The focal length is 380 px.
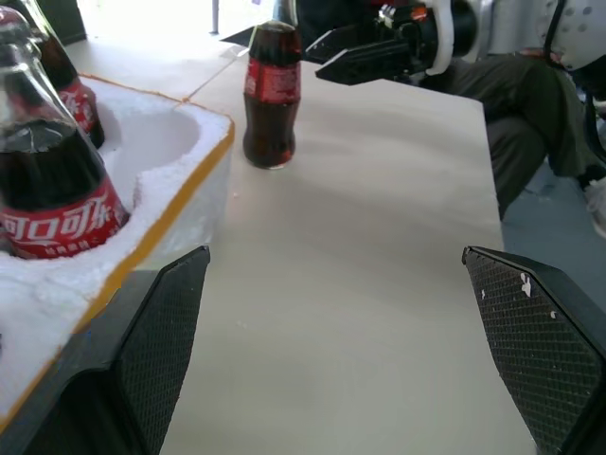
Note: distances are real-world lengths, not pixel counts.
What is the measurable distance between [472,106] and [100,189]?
582 millimetres

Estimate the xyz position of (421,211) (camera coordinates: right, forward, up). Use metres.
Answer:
(0.120, 0.376, 0.018)

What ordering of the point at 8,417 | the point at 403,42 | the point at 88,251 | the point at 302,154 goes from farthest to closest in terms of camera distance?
the point at 302,154 → the point at 403,42 → the point at 88,251 → the point at 8,417

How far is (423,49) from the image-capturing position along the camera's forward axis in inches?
11.11

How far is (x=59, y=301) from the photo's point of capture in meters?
0.153

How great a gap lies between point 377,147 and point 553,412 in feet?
1.357

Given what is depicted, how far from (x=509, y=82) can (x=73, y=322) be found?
93.0 cm

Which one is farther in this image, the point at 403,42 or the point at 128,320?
the point at 403,42

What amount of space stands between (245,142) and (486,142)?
13.13 inches

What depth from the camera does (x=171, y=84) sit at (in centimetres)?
51.0

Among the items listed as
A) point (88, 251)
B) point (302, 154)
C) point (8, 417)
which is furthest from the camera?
point (302, 154)

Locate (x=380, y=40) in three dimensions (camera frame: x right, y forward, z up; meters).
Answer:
(0.065, 0.312, 0.160)

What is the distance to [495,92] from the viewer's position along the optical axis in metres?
0.826

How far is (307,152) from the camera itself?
0.427m

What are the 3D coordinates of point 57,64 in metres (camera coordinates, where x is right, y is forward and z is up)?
(-0.159, 0.238, 0.107)

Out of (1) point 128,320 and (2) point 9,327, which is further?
(2) point 9,327

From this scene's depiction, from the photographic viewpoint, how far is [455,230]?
0.361m

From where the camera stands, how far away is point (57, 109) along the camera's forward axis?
0.163m

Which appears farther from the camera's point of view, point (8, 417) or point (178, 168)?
point (178, 168)

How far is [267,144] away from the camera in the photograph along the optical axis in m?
0.380

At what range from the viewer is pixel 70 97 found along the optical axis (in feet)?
0.808

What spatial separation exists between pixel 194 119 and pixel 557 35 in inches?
10.82

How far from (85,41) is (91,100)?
429 millimetres
